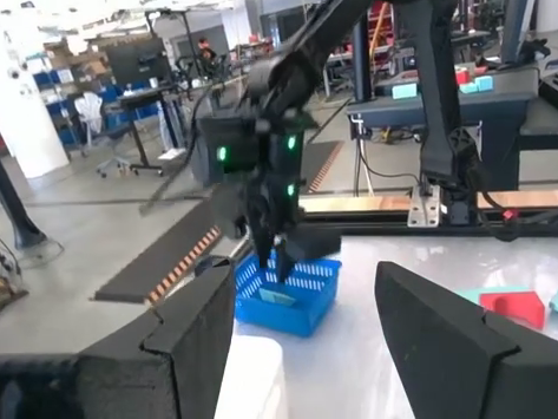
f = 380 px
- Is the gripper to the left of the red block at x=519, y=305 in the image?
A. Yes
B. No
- A. Yes
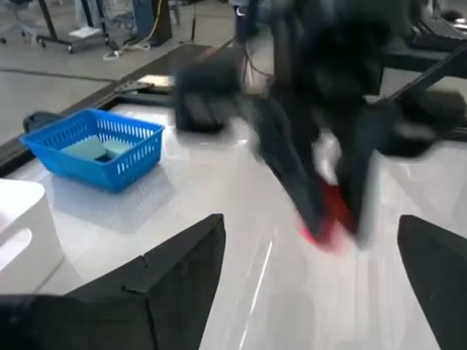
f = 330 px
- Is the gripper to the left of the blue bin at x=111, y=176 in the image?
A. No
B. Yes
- A. No
